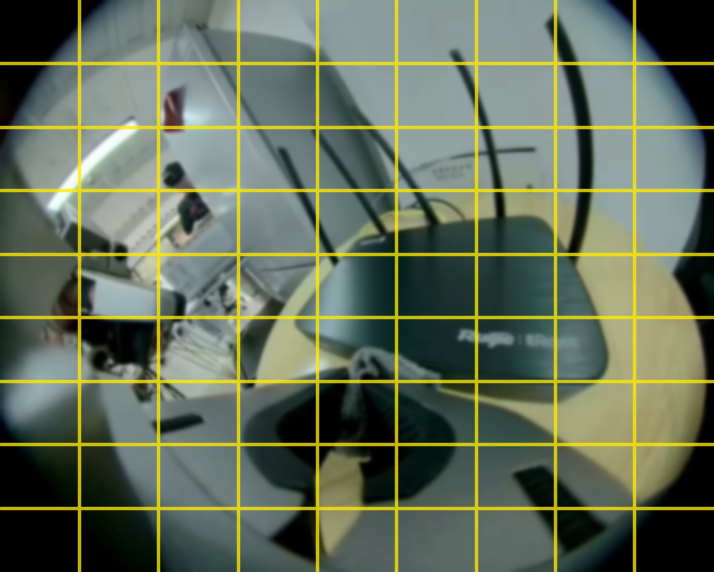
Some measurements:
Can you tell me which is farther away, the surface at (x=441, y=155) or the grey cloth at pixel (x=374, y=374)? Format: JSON {"value": "surface at (x=441, y=155)"}
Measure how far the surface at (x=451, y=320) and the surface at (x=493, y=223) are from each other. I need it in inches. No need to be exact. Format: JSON {"value_in": 5}
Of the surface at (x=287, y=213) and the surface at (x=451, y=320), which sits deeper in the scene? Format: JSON {"value": "surface at (x=287, y=213)"}
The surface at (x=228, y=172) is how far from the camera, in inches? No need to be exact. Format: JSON {"value_in": 14}
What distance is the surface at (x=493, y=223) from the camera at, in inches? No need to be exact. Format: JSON {"value_in": 6}
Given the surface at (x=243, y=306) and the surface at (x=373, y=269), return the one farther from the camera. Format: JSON {"value": "surface at (x=243, y=306)"}
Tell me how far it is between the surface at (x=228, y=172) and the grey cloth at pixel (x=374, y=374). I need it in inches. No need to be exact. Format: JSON {"value_in": 23}
